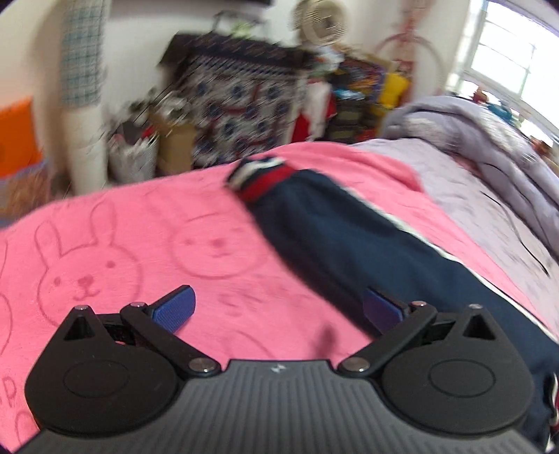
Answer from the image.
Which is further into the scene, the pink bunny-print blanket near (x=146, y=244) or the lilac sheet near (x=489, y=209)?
the lilac sheet

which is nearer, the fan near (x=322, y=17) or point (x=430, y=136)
point (x=430, y=136)

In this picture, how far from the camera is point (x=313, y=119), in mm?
1454 mm

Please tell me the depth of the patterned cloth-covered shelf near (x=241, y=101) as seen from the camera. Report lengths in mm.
1126 mm

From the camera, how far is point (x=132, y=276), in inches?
5.7 in

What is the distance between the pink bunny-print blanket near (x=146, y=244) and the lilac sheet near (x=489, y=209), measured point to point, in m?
0.707 m

